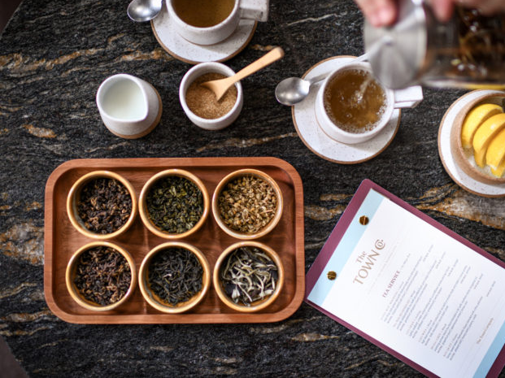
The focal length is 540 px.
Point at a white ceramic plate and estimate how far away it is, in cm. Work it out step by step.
Location: (324, 141)
Edge pixels: (302, 76), (372, 158)
Size in the image = √((372 − 302)² + (158 − 76)²) = 108 px
Real size ≈ 12.9 cm
Depth = focal length × real size ÷ size in the image = 540 × 12.9 ÷ 108 = 64.5 cm
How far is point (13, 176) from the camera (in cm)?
65.7
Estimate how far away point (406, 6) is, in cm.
44.5
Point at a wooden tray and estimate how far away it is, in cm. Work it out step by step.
Location: (146, 240)
Edge pixels: (44, 242), (302, 237)
Size in the image = √((302 − 44)² + (242 − 237)²) = 258 px
Real size ≈ 31.2 cm
Depth = focal length × real size ÷ size in the image = 540 × 31.2 ÷ 258 = 65.3 cm
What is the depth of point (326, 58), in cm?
66.1
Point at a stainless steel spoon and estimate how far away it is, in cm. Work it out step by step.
Location: (303, 85)
Edge pixels: (276, 98), (383, 42)
Size in the image = √((383 − 276)² + (98 − 42)²) = 121 px
Real size ≈ 14.5 cm
Depth = focal length × real size ÷ size in the image = 540 × 14.5 ÷ 121 = 64.7 cm
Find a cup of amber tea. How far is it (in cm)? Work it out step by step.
Location: (359, 103)
Edge pixels: (315, 111), (421, 92)
Size in the image = √((421 − 315)² + (111 − 92)²) = 108 px
Real size ≈ 12.6 cm
Depth = focal length × real size ÷ size in the image = 540 × 12.6 ÷ 108 = 63.0 cm
